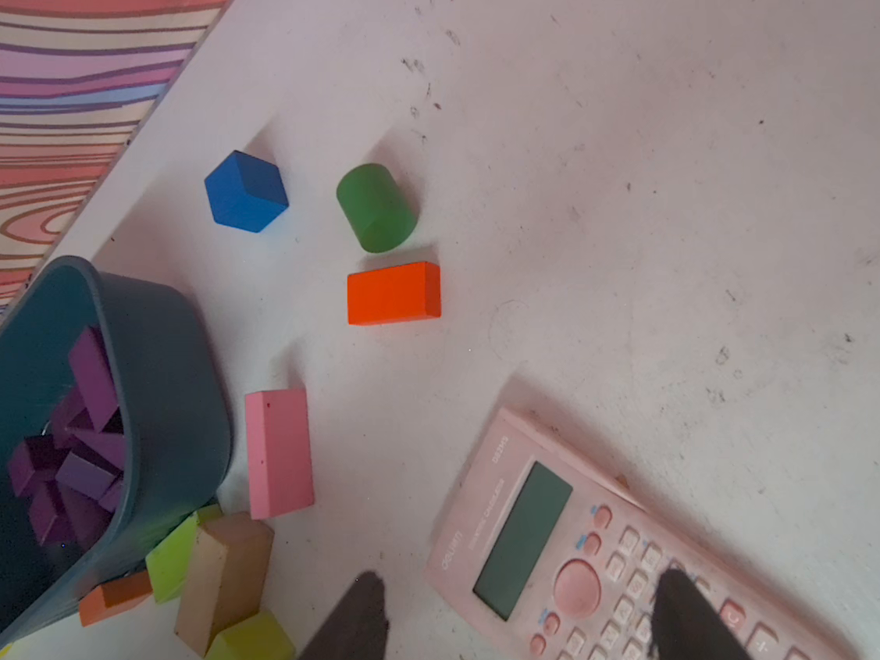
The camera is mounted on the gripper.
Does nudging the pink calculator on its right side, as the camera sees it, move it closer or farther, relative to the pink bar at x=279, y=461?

closer

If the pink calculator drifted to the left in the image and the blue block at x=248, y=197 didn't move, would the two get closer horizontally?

yes

